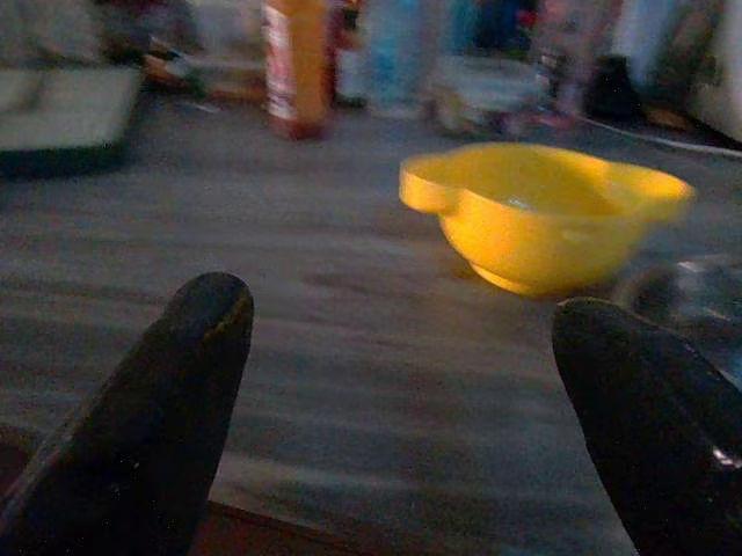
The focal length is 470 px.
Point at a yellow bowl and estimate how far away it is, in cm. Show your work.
Position in the image: (560, 236)
Endpoints: (401, 198), (640, 238)
Size in pixels = √((640 - 401)² + (238 - 198)²) = 242 px
Actual size ≈ 11.0 cm
Distance from the camera = focal length × actual size / size in pixels = 470 × 11.0 / 242 = 21.4 cm
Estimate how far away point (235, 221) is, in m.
0.279
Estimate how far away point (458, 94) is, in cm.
45.4
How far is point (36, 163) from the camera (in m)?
0.322
